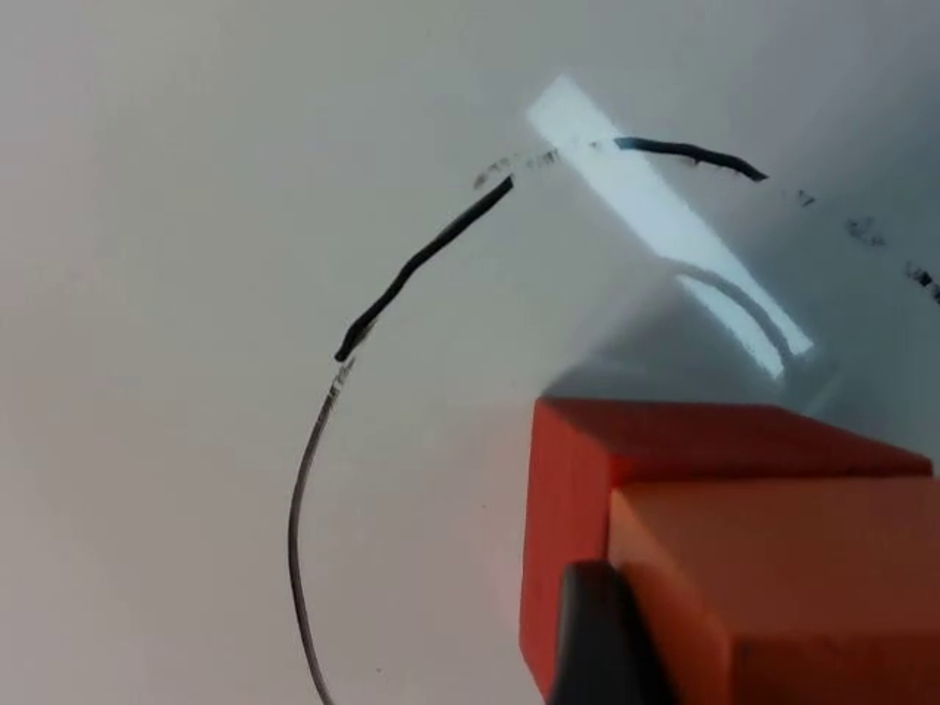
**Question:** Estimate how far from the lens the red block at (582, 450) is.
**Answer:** 13.6 centimetres.

